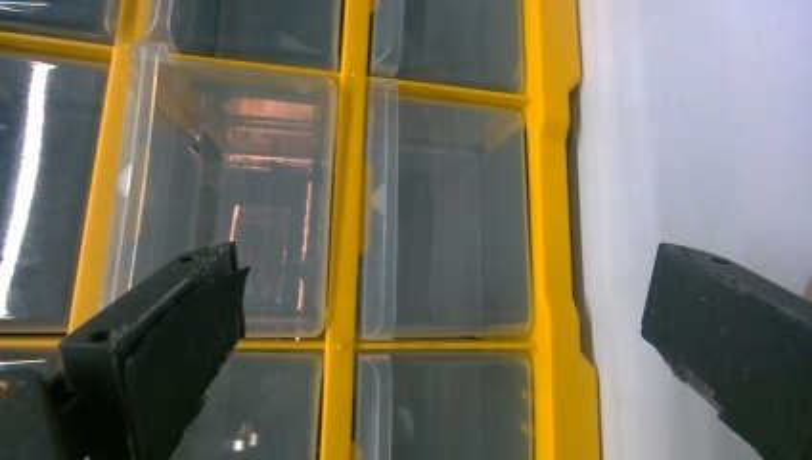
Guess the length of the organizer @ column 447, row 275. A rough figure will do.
approx. 11 centimeters
